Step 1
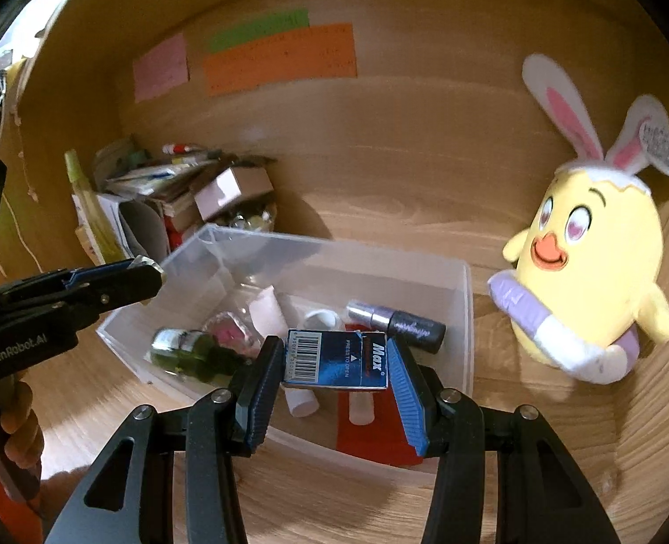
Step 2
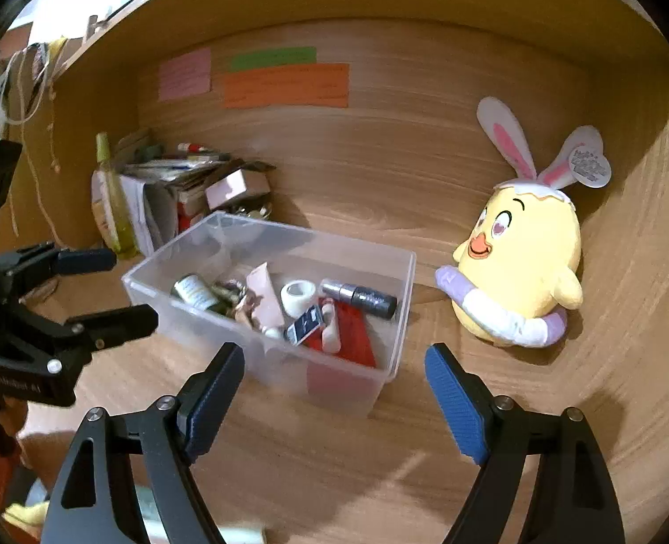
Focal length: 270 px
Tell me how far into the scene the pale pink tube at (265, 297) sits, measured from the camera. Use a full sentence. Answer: In this image, the depth of the pale pink tube at (265, 297) is roughly 296 millimetres.
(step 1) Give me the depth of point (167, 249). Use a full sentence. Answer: The depth of point (167, 249) is 313 millimetres.
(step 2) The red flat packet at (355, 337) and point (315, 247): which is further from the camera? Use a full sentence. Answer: For the red flat packet at (355, 337) versus point (315, 247), the deeper object is point (315, 247).
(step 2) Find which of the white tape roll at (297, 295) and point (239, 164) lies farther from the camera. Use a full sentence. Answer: Checking the white tape roll at (297, 295) against point (239, 164), the farther from the camera turns out to be point (239, 164).
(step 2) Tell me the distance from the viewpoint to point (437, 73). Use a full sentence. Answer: Relative to the camera, point (437, 73) sits at a depth of 253 millimetres.
